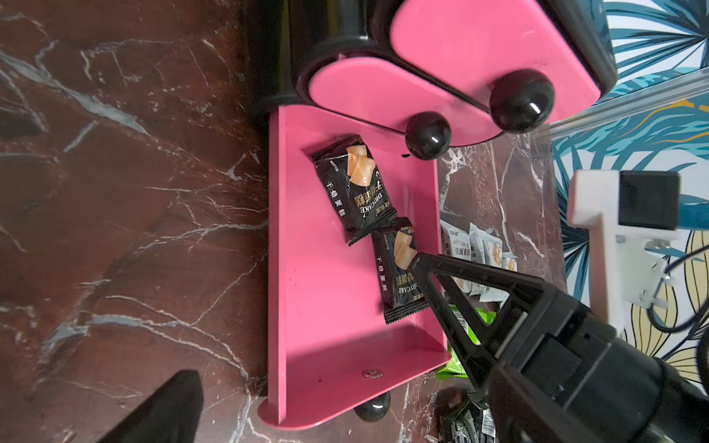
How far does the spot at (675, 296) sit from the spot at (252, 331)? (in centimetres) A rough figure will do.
78
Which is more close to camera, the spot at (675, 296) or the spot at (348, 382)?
spot at (348, 382)
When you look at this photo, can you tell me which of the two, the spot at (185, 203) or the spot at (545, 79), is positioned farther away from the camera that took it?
spot at (185, 203)
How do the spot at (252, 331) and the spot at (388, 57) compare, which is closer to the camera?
spot at (388, 57)
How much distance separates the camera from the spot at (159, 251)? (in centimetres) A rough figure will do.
17
